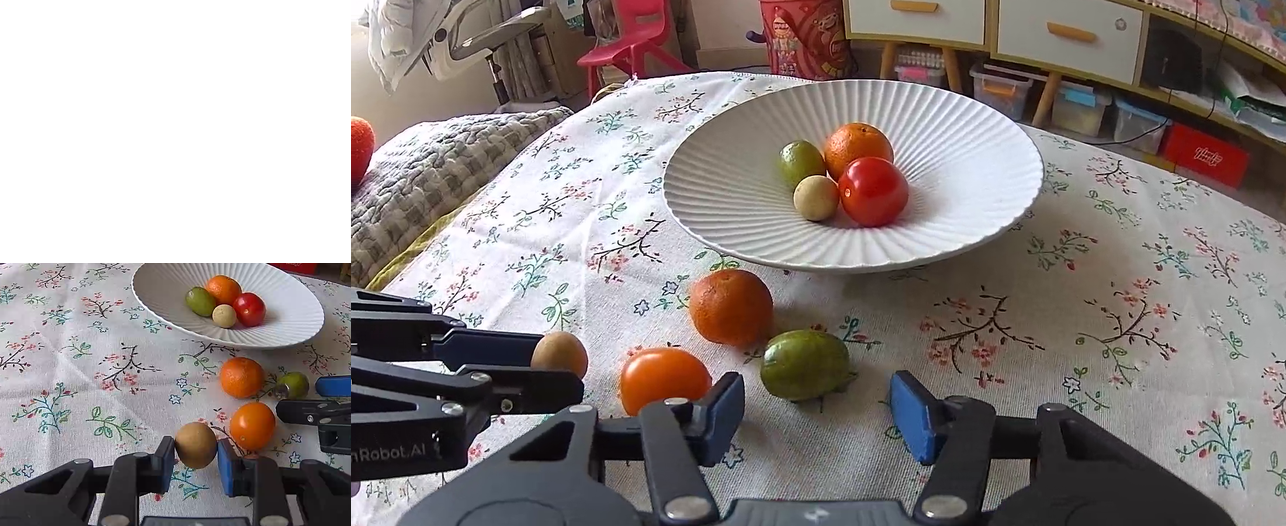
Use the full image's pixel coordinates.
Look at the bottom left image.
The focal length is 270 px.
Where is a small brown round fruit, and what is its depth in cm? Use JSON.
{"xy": [195, 444], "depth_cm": 14.8}
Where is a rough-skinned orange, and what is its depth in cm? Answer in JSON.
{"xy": [242, 377], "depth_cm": 20.9}
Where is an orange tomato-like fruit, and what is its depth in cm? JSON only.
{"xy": [251, 426], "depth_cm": 18.1}
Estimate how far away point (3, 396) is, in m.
0.188
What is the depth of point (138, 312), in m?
0.296
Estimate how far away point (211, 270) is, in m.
0.339
